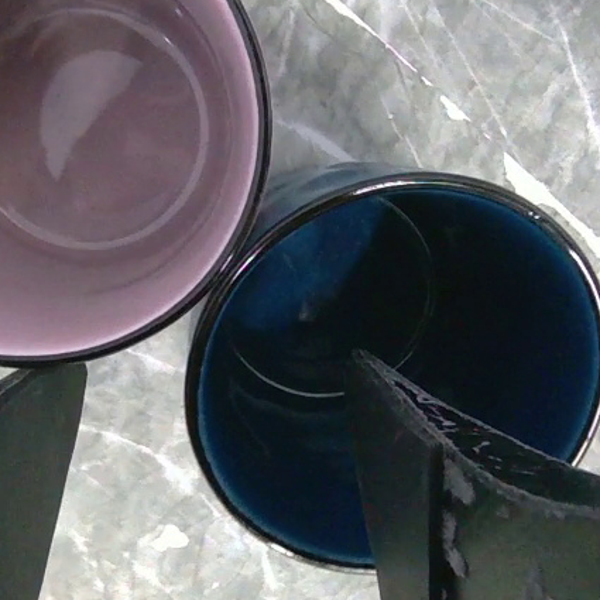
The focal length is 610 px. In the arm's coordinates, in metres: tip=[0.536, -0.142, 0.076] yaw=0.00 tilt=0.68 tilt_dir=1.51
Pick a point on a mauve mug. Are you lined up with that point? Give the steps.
Mauve mug: at (10, 102)
Spot straight below the gripper: (210, 360)
Error right in the image ≈ -0.059 m
Error up in the image ≈ 0.065 m
Image right, in the arm's axes = (cos(yaw), sin(yaw)) = (cos(0.00), sin(0.00)) = (1.000, 0.000)
Image up, in the arm's axes = (-sin(yaw), cos(yaw)) = (0.000, 1.000)
Move = error right × image right + error up × image up = -0.059 × (1.000, 0.000) + 0.065 × (0.000, 1.000) = (-0.059, 0.065) m
New position = tip + move = (0.536, -0.142) + (-0.059, 0.065) = (0.477, -0.077) m
Length of the move = √((-0.059)² + 0.065²) = 0.088 m
Lined up (within 0.02 m)? 0.088 ≥ 0.02, so no
